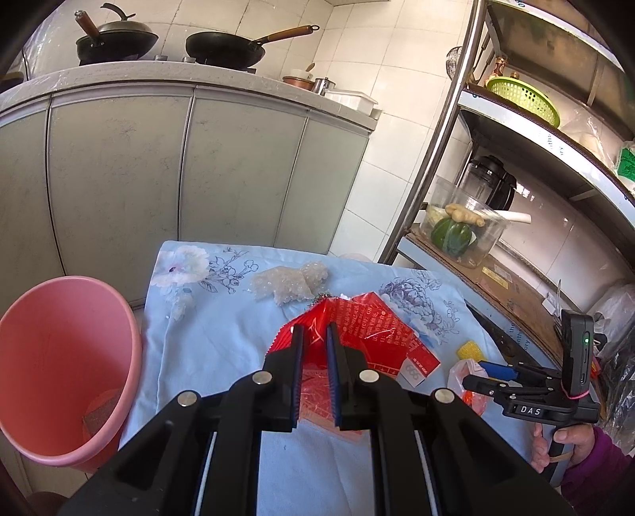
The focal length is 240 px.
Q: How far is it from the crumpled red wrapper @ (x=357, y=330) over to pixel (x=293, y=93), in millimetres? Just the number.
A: 744
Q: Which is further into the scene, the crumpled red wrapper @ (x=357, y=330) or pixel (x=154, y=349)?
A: pixel (x=154, y=349)
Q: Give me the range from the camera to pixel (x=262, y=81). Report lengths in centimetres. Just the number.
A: 52.2
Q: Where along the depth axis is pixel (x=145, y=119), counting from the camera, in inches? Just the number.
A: 15.5
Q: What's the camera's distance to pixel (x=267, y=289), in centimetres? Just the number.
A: 26.7
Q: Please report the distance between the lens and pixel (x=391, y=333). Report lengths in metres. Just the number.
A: 0.139
